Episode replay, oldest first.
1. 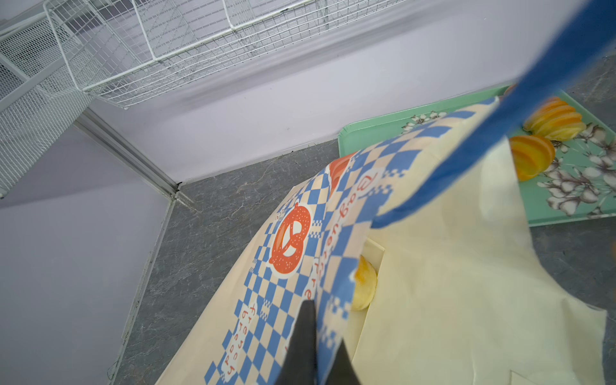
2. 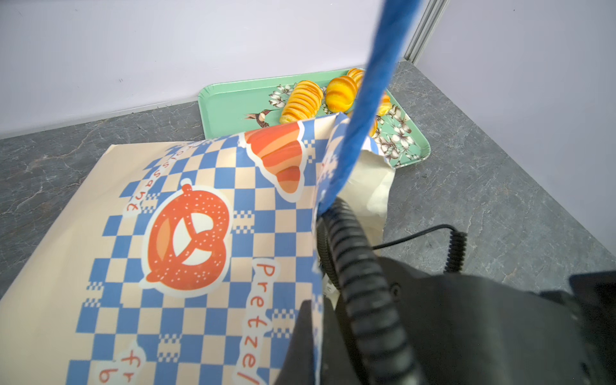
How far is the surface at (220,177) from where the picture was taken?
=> 16.4 cm
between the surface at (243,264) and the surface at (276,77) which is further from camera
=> the surface at (276,77)
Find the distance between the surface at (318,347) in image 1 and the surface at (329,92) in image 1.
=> 50.8 cm
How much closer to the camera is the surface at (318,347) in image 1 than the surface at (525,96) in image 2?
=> 42.5 cm
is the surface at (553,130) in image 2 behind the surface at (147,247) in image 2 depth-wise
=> yes
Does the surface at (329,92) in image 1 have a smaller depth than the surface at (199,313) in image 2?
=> no
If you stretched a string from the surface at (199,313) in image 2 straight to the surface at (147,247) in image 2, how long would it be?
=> 6.1 cm
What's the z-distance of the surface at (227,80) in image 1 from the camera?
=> 46.6 cm
